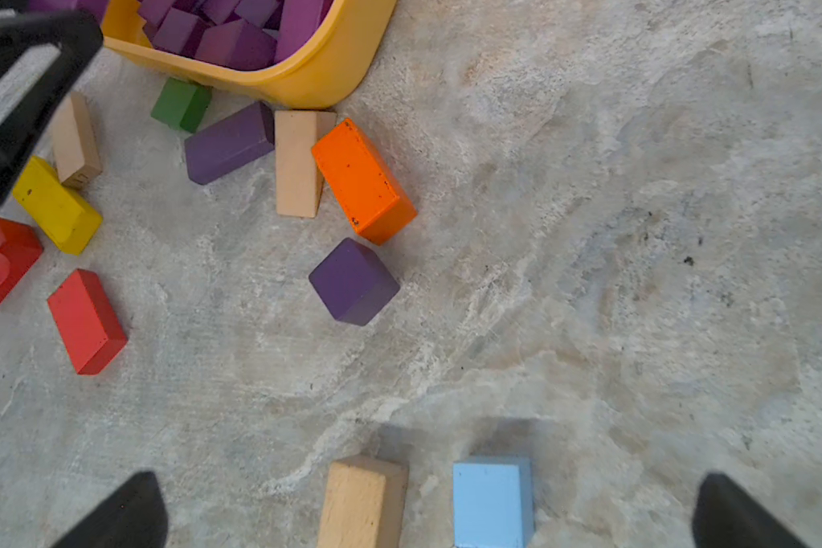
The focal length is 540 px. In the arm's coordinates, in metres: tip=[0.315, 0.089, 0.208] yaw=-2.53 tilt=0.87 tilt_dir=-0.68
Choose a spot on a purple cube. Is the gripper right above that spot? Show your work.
Purple cube: at (353, 280)
Going straight down, the gripper lands at: (567, 447)
Error right in the image ≈ -0.106 m
Error up in the image ≈ 0.078 m
Image right, in the arm's axes = (cos(yaw), sin(yaw)) = (cos(-2.53), sin(-2.53)) = (-0.819, -0.574)
Image up, in the arm's axes = (-sin(yaw), cos(yaw)) = (0.574, -0.819)
Move = error right * image right + error up * image up = -0.106 * (-0.819, -0.574) + 0.078 * (0.574, -0.819) = (0.132, -0.003) m
Goal = tip + move = (0.315, 0.089) + (0.132, -0.003) = (0.447, 0.086) m
Distance to move = sqrt(0.132^2 + (-0.003)^2) = 0.132 m
Lined up (within 0.02 m)? 0.132 >= 0.02, so no
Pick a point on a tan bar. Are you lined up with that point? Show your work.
Tan bar: at (297, 162)
Going straight down, the gripper lands at: (567, 447)
Error right in the image ≈ -0.155 m
Error up in the image ≈ 0.154 m
Image right, in the arm's axes = (cos(yaw), sin(yaw)) = (cos(-2.53), sin(-2.53)) = (-0.819, -0.574)
Image up, in the arm's axes = (-sin(yaw), cos(yaw)) = (0.574, -0.819)
Move = error right * image right + error up * image up = -0.155 * (-0.819, -0.574) + 0.154 * (0.574, -0.819) = (0.215, -0.037) m
Goal = tip + move = (0.315, 0.089) + (0.215, -0.037) = (0.530, 0.052) m
Distance to move = sqrt(0.215^2 + (-0.037)^2) = 0.218 m
Lined up (within 0.02 m)? 0.218 >= 0.02, so no
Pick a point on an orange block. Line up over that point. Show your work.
Orange block: at (362, 180)
Going straight down, the gripper lands at: (567, 447)
Error right in the image ≈ -0.101 m
Error up in the image ≈ 0.131 m
Image right, in the arm's axes = (cos(yaw), sin(yaw)) = (cos(-2.53), sin(-2.53)) = (-0.819, -0.574)
Image up, in the arm's axes = (-sin(yaw), cos(yaw)) = (0.574, -0.819)
Move = error right * image right + error up * image up = -0.101 * (-0.819, -0.574) + 0.131 * (0.574, -0.819) = (0.158, -0.049) m
Goal = tip + move = (0.315, 0.089) + (0.158, -0.049) = (0.473, 0.040) m
Distance to move = sqrt(0.158^2 + (-0.049)^2) = 0.165 m
Lined up to begin with (within 0.02 m)? 0.165 >= 0.02, so no
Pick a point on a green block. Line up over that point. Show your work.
Green block: at (179, 106)
Going straight down, the gripper lands at: (567, 447)
Error right in the image ≈ -0.255 m
Error up in the image ≈ 0.207 m
Image right, in the arm's axes = (cos(yaw), sin(yaw)) = (cos(-2.53), sin(-2.53)) = (-0.819, -0.574)
Image up, in the arm's axes = (-sin(yaw), cos(yaw)) = (0.574, -0.819)
Move = error right * image right + error up * image up = -0.255 * (-0.819, -0.574) + 0.207 * (0.574, -0.819) = (0.328, -0.023) m
Goal = tip + move = (0.315, 0.089) + (0.328, -0.023) = (0.643, 0.066) m
Distance to move = sqrt(0.328^2 + (-0.023)^2) = 0.329 m
Lined up to begin with (within 0.02 m)? 0.329 >= 0.02, so no
